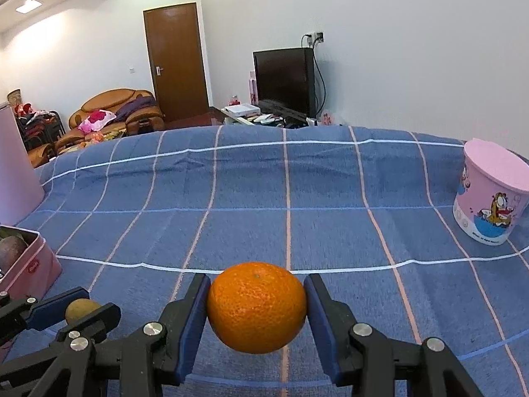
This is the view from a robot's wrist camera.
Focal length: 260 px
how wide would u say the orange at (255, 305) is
approximately 0.042 m
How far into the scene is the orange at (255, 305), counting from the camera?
approximately 0.095 m
